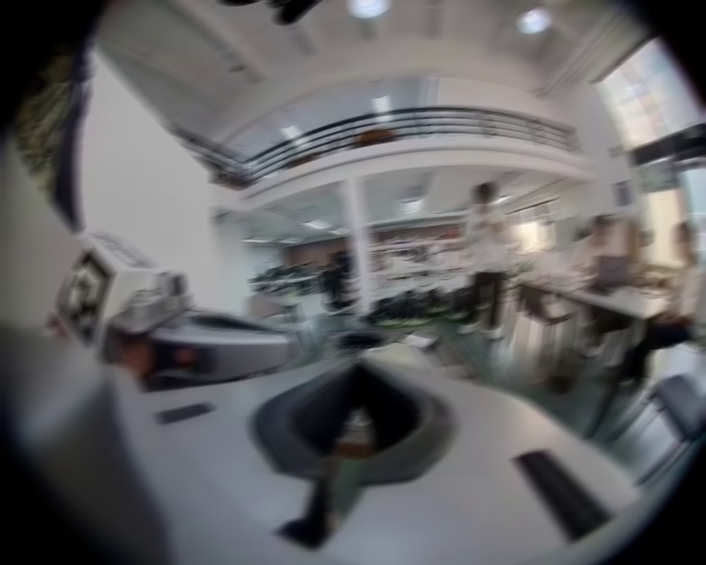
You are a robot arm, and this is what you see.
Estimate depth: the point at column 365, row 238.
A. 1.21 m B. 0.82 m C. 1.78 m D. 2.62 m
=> D
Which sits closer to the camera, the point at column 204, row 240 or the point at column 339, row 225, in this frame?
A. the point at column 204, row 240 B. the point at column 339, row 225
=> A
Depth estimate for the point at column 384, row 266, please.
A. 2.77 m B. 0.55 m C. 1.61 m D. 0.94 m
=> A
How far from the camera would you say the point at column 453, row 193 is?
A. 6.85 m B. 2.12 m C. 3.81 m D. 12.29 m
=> C
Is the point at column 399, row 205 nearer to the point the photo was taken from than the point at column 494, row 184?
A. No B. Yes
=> B
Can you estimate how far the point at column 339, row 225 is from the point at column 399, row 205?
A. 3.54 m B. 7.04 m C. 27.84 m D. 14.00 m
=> A
